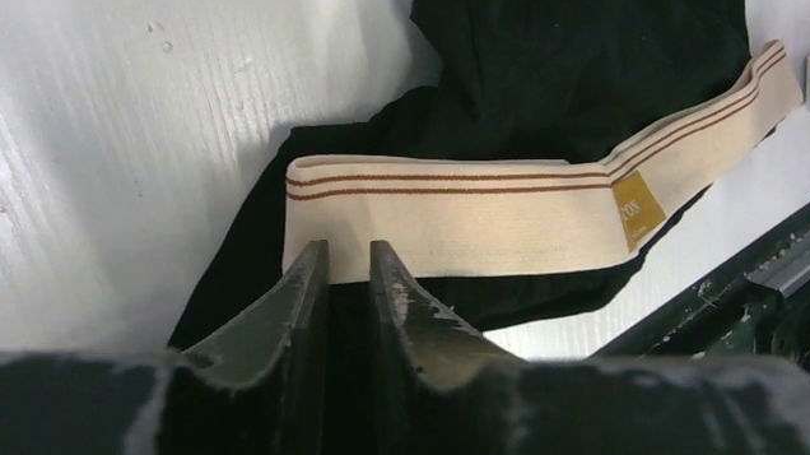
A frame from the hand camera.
Looking at the gold label, you'd find the gripper off to the left in this shot.
The gripper backs away from the cloth @ (577, 14) by moving to the left.
The vertical direction in the picture that takes the gold label to the cloth @ (577, 14) is up.
